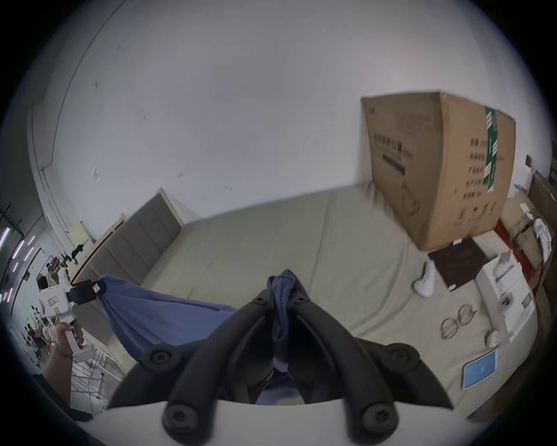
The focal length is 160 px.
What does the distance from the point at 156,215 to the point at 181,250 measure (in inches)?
15.37

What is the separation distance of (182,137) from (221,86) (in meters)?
0.423

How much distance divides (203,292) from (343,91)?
1175 mm

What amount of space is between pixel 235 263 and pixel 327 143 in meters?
0.789

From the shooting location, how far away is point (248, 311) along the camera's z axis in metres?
0.080

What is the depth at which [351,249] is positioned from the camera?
555mm

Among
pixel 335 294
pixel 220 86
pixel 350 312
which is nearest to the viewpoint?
pixel 350 312

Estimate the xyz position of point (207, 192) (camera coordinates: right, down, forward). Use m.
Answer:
(-0.513, -0.224, 1.109)

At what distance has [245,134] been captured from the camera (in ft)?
2.785

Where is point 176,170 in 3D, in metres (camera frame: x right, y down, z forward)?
(-0.750, -0.391, 1.019)

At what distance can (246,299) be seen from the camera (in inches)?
20.52

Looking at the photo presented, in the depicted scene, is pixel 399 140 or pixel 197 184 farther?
pixel 197 184

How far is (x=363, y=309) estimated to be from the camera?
37.4 centimetres

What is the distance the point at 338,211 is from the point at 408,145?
44.1 centimetres

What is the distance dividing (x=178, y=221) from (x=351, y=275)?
135.1 centimetres

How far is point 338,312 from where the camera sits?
1.290ft

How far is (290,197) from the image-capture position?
3.431 feet

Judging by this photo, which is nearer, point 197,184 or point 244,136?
point 244,136

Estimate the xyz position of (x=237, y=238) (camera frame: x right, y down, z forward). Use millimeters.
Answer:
(-213, 80, 842)

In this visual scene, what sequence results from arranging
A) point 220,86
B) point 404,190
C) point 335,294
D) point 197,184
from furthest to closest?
point 197,184, point 220,86, point 404,190, point 335,294

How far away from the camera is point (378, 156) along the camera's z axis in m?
0.700

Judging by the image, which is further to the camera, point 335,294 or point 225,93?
point 225,93

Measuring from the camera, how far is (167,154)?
3.114 ft
